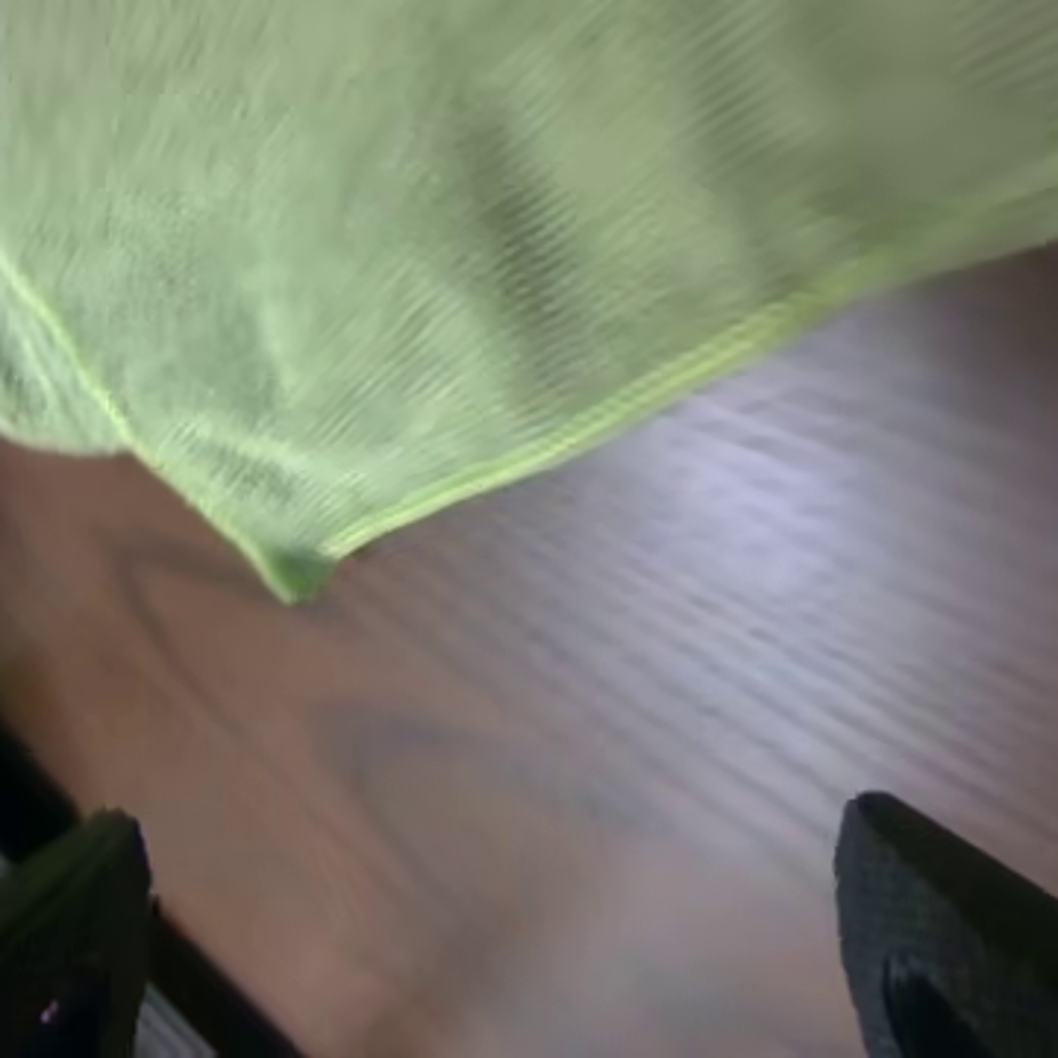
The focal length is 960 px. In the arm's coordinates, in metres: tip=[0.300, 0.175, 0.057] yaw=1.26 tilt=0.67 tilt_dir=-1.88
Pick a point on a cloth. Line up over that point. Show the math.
Cloth: at (342, 245)
Where the gripper would land: (770, 594)
Offset right in the picture ≈ -0.072 m
Offset up in the picture ≈ 0.047 m
Picture right, in the arm's axes = (cos(yaw), sin(yaw)) = (cos(1.26), sin(1.26)) = (0.306, 0.952)
Picture up, in the arm's axes = (-sin(yaw), cos(yaw)) = (-0.952, 0.306)
Move = offset right × picture right + offset up × picture up = -0.072 × (0.306, 0.952) + 0.047 × (-0.952, 0.306) = (-0.067, -0.054) m
New position = tip + move = (0.300, 0.175) + (-0.067, -0.054) = (0.233, 0.121) m
Distance to move = √((-0.067)² + (-0.054)²) = 0.086 m
Lined up to begin with (within 0.02 m)? 0.086 ≥ 0.02, so no
